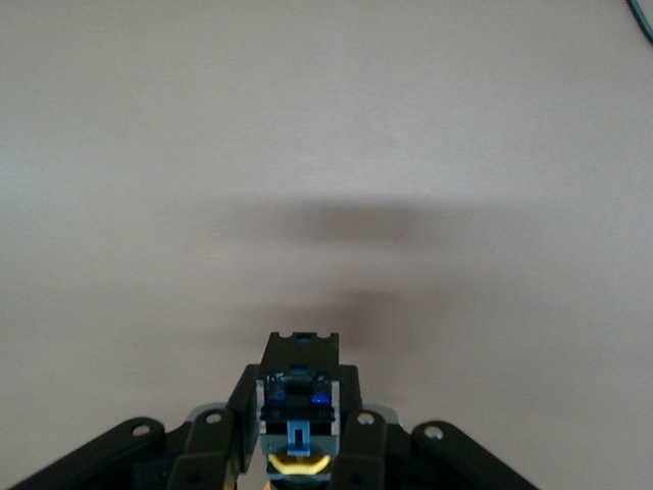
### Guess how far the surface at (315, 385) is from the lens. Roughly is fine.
14cm

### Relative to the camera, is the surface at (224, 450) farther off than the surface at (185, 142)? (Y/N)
N

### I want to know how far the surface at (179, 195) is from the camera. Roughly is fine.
29cm

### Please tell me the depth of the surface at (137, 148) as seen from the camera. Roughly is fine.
29cm

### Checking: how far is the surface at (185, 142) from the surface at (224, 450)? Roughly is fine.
24cm

